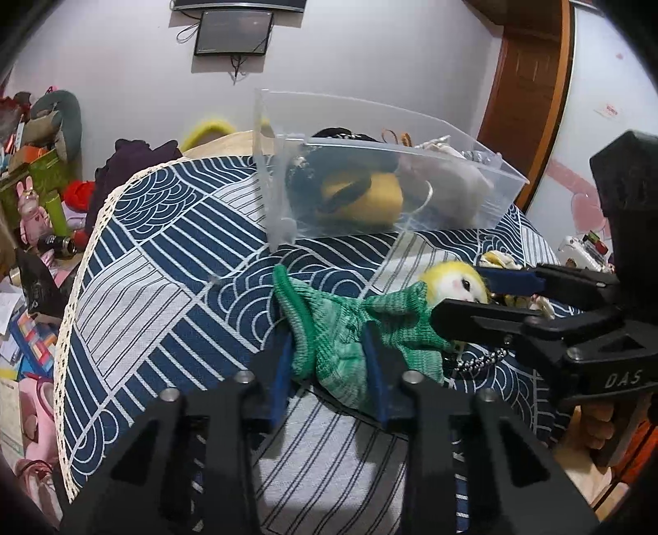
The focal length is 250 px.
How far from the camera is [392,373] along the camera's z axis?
3.23 inches

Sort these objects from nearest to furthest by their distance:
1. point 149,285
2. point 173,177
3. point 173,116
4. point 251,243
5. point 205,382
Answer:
point 205,382 → point 149,285 → point 251,243 → point 173,177 → point 173,116

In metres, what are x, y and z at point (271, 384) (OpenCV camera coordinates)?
(-0.019, 0.039, 0.075)

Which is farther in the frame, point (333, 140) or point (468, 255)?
point (468, 255)

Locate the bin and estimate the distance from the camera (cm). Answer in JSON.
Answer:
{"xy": [391, 185], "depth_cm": 15.4}

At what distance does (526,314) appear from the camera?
0.255 feet

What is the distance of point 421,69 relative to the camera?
4.357ft

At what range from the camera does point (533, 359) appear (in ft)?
0.21

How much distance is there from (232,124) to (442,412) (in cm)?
158.7

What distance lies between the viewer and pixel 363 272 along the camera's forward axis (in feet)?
0.53

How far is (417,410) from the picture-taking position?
63mm

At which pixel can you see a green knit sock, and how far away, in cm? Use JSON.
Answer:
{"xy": [329, 329], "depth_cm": 11.0}

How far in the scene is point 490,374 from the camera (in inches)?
4.98

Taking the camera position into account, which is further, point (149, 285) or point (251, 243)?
point (251, 243)

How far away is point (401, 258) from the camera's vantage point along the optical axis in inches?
7.02

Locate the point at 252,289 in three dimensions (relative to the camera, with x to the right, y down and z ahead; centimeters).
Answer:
(-4.3, 1.3, 13.7)

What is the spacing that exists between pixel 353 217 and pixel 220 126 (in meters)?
1.46

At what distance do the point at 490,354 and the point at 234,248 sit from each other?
0.18 metres

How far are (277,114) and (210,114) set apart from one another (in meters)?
1.32
